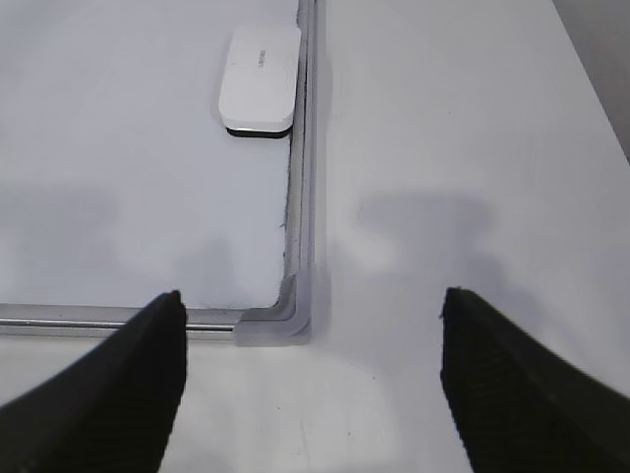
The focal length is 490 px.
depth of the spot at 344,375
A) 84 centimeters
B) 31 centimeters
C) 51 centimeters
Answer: B
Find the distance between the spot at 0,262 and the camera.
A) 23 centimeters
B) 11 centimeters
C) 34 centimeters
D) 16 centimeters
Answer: C
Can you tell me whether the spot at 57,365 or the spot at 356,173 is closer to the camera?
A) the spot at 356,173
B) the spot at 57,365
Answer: B
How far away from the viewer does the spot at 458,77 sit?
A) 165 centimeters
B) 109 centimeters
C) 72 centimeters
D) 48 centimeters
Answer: D
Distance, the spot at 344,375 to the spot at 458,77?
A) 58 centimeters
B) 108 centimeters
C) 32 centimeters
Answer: C
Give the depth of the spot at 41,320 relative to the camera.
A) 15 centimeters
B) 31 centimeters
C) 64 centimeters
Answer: B
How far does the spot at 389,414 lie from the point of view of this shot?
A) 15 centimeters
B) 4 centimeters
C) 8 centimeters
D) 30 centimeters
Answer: D
